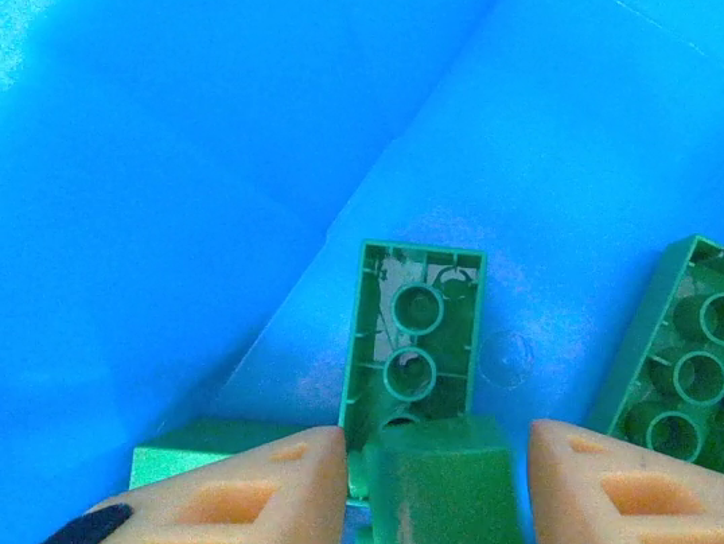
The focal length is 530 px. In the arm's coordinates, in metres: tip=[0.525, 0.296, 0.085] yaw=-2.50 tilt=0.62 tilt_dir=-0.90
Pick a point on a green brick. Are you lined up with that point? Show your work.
Green brick: at (444, 505)
Going straight down, the gripper lands at: (438, 448)
Gap right in the picture: about 0.001 m
Gap up in the picture: about -0.007 m
Picture right, in the arm's axes = (cos(yaw), sin(yaw)) = (cos(-2.50), sin(-2.50)) = (-0.801, -0.598)
Picture up, in the arm's axes = (-sin(yaw), cos(yaw)) = (0.598, -0.801)
Move = gap right * picture right + gap up * picture up = 0.001 * (-0.801, -0.598) + (-0.007) * (0.598, -0.801) = (-0.005, 0.005) m
Goal = tip + move = (0.525, 0.296) + (-0.005, 0.005) = (0.520, 0.301) m
Distance to move = sqrt((-0.005)^2 + 0.005^2) = 0.007 m
Lined up (within 0.02 m)? 0.007 < 0.02, so yes
